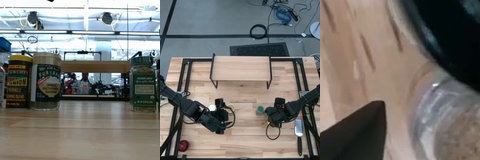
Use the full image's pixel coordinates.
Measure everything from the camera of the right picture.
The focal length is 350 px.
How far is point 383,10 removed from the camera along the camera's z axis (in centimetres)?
14.0

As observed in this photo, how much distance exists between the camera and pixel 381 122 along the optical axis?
100 millimetres

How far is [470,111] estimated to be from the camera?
0.284ft

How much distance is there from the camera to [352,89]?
0.145 m

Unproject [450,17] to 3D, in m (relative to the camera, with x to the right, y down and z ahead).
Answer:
(0.006, -0.007, 0.039)

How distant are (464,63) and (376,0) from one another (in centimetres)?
10.5

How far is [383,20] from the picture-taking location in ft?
0.462

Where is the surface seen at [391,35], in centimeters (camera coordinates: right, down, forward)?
(-0.3, -1.8, 14.2)

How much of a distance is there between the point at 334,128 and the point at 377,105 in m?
0.019

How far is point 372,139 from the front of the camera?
0.092m

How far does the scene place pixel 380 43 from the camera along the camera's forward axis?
142 mm

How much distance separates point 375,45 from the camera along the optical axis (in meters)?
0.142

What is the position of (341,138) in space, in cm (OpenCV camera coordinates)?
(-1.3, 1.3, 8.2)

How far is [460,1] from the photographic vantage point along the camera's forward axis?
38 millimetres

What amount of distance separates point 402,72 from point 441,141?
0.060 m

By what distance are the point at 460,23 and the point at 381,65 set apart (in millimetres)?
106
